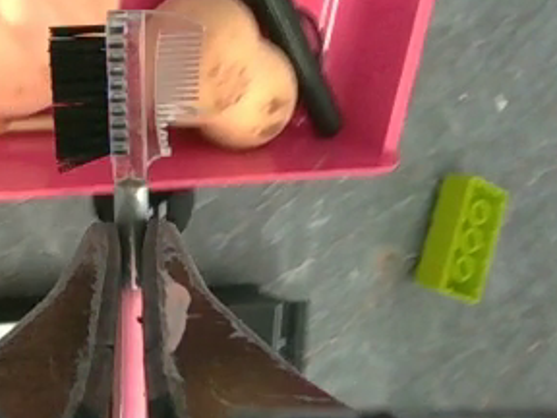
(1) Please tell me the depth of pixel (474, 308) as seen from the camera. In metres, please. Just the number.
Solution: 0.523
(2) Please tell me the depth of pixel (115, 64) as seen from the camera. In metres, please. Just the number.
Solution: 0.126
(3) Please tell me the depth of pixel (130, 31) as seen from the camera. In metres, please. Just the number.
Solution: 0.127
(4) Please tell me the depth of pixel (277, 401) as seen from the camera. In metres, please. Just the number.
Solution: 0.076
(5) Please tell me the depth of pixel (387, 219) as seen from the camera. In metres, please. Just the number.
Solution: 0.468
